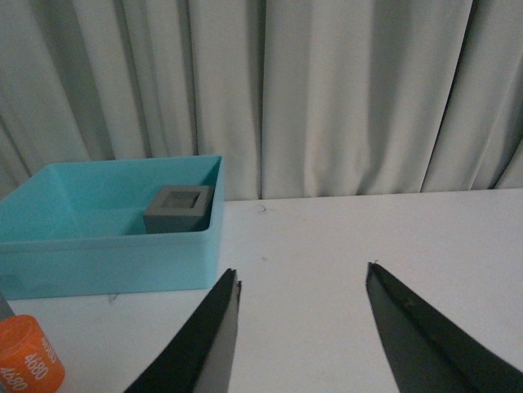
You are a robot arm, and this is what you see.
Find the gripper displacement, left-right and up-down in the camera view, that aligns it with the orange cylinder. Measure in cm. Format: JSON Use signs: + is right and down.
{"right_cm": -22.2, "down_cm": 21.5}
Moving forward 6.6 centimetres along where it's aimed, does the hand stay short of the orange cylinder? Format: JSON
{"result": true}
